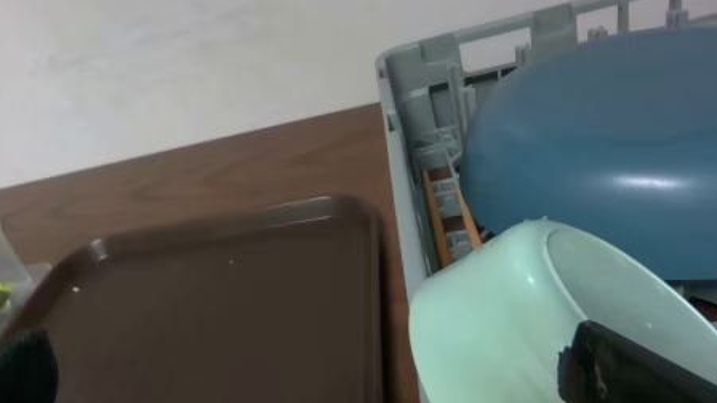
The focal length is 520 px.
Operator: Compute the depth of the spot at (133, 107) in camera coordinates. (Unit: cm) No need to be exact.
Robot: The depth is 62 centimeters.
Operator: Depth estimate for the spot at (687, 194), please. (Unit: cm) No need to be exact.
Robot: Somewhere near 23 centimeters.
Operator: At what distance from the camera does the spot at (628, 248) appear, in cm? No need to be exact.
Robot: The camera is 24 centimeters from the spot at (628, 248).
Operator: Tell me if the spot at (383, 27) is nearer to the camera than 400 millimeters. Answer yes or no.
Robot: No
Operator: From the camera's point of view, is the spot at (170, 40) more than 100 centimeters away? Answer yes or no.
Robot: No
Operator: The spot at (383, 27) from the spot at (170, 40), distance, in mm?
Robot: They're about 246 millimeters apart.
